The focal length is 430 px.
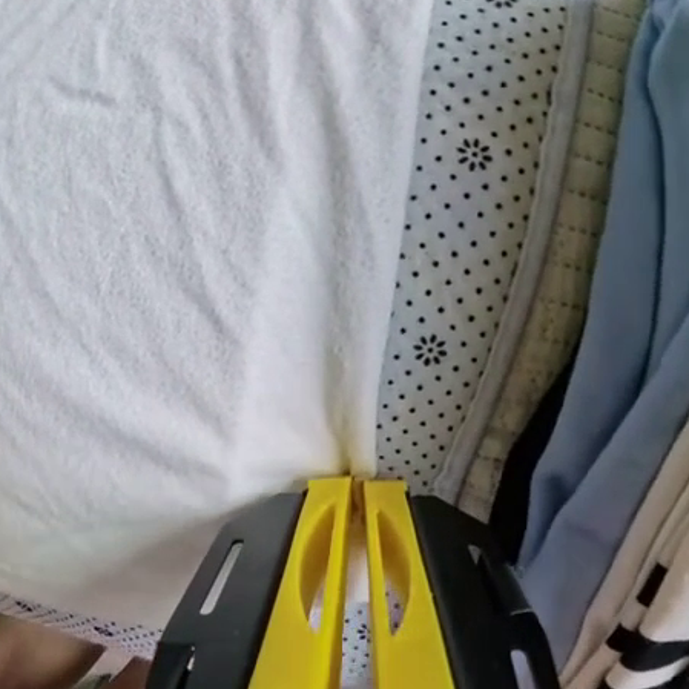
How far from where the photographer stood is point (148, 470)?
0.506 feet

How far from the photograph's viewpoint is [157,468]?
0.154 meters

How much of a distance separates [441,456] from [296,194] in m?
0.107

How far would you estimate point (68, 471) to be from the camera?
0.505 feet

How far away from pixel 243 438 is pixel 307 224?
0.076 m

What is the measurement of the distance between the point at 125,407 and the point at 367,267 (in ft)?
0.324

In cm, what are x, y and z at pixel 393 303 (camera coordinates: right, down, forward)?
(1.7, -1.5, 15.2)

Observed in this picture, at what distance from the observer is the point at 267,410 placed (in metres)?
0.151

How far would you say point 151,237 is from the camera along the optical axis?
142 millimetres

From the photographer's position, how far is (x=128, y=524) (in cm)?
15.9

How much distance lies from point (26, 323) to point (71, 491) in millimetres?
71

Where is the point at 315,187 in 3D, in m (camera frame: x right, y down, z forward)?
(-0.009, -0.051, 0.141)

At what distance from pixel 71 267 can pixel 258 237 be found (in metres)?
0.068

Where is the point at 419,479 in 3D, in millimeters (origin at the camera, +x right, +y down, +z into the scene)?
(29, 51, 162)

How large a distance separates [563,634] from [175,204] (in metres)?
0.211

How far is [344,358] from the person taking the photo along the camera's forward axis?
150 mm

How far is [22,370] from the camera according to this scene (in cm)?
14.7

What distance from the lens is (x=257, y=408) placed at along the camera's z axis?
0.151 metres
